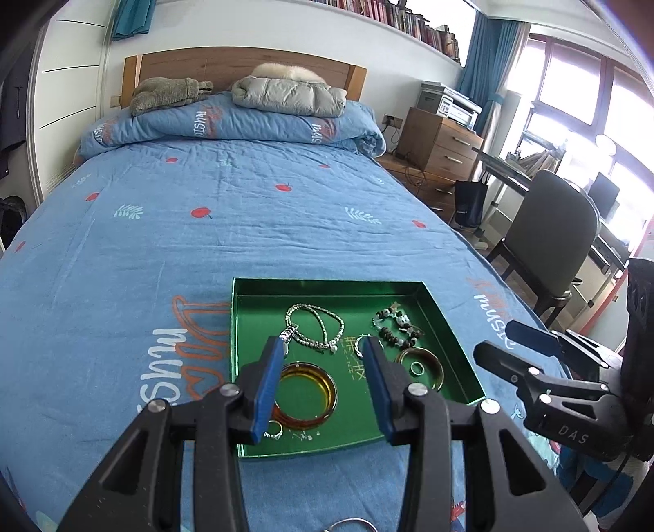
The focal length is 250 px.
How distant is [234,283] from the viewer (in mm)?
307

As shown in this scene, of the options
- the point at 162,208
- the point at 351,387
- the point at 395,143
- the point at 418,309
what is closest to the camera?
the point at 351,387

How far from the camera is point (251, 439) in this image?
64 millimetres

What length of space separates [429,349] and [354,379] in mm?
134

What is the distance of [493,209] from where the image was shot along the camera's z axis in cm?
158.0

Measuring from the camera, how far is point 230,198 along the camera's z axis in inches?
21.05

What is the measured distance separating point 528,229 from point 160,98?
171.2cm

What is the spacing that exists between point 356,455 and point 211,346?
20.0cm

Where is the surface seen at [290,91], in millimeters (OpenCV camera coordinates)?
(-149, -829, 904)

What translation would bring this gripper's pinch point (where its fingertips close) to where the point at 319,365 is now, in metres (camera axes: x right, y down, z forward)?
(-0.005, 0.069, 0.150)

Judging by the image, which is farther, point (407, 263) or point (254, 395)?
point (407, 263)

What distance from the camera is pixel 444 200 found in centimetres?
170.8

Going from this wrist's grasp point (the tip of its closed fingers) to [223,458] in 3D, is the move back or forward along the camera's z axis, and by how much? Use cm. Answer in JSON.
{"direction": "back", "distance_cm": 8.3}

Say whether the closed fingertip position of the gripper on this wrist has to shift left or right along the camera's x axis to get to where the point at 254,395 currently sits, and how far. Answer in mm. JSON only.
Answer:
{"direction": "left", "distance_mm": 23}

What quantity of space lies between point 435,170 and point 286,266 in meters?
1.59

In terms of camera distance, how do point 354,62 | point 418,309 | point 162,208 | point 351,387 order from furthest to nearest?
point 354,62 > point 162,208 > point 418,309 > point 351,387

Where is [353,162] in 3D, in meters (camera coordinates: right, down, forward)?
(0.130, -0.499, 1.027)

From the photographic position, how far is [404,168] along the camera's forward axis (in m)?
1.47

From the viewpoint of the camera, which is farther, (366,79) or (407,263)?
(366,79)

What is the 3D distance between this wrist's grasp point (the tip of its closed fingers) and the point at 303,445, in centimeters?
15.3

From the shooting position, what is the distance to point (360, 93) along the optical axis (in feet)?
4.36

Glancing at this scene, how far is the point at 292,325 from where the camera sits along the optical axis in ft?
1.02

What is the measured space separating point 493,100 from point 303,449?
2.34 meters

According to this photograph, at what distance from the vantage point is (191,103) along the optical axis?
32.54 inches

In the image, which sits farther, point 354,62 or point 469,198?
point 469,198

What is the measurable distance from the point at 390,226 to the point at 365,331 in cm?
36.0

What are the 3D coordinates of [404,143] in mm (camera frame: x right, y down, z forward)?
(619, -1013, 1658)
